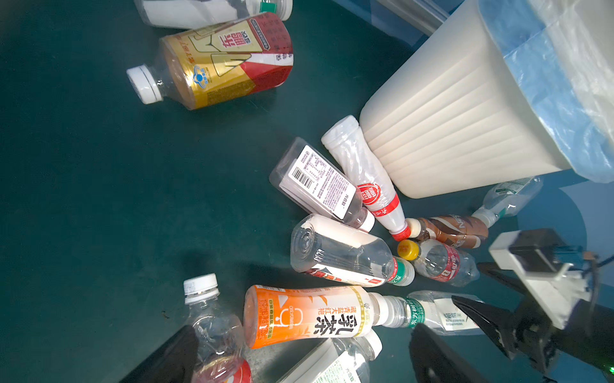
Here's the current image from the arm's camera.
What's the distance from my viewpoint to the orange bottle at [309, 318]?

about 0.227 m

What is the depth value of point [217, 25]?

about 0.235 m

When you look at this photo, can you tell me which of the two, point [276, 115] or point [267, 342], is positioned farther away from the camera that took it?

point [276, 115]

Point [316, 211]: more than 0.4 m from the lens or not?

no

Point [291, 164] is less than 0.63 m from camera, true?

yes

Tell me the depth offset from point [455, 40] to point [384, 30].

about 0.232 m

